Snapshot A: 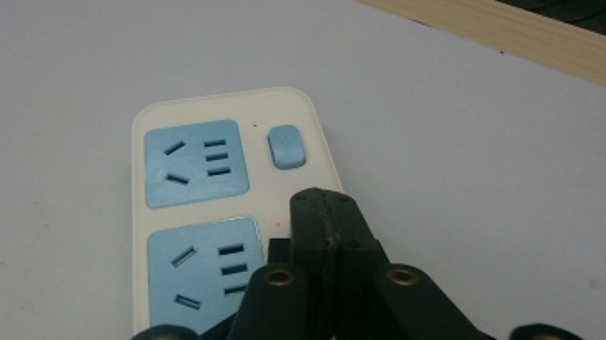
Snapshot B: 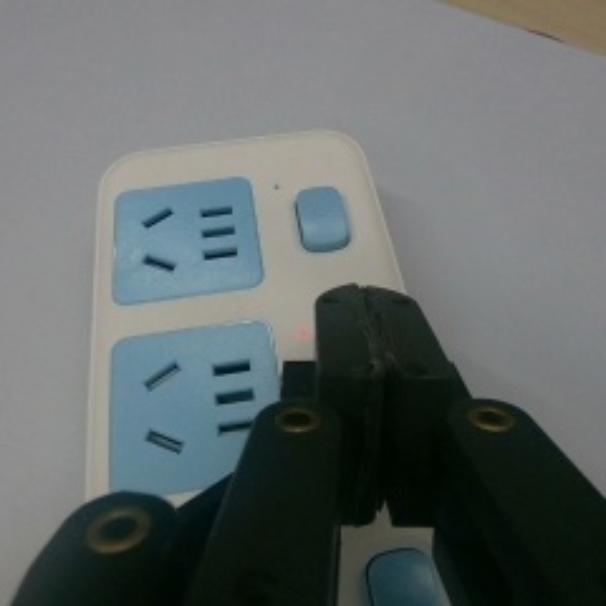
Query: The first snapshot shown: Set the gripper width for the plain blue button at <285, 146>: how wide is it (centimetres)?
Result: 1.3
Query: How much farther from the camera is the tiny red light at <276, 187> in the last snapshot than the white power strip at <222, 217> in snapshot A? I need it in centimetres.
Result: 2.4
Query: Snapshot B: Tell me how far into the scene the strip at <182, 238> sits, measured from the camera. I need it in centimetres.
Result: 13.2
